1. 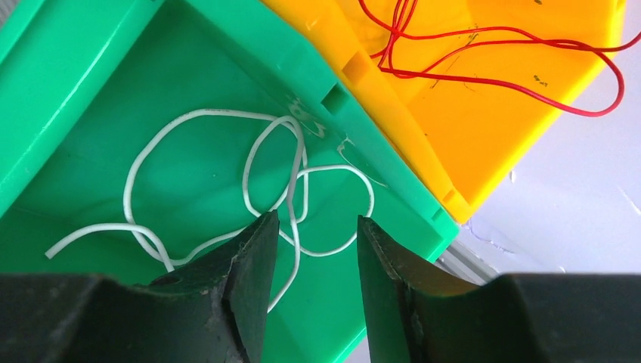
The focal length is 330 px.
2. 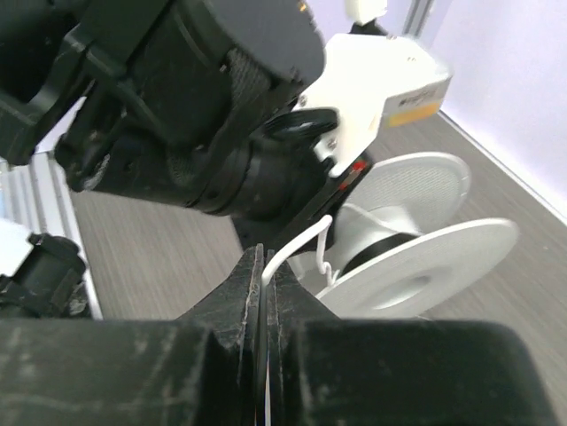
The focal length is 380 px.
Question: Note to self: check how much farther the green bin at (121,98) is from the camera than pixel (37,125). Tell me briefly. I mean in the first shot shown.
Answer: 1.7 inches.

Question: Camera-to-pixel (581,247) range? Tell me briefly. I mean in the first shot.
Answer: The camera is 10.2 inches from pixel (581,247).

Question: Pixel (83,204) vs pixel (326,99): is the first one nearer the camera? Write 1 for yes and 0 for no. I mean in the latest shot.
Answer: 0

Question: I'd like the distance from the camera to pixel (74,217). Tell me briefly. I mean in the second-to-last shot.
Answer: Around 5.5 inches.

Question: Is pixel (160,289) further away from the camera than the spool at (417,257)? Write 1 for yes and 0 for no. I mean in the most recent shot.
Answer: 1

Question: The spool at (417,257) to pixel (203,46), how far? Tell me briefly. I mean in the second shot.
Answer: 8.1 inches or so.

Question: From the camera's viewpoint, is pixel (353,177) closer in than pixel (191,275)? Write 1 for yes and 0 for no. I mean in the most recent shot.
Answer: 1

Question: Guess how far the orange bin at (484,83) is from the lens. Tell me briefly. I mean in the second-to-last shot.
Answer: About 6.8 inches.

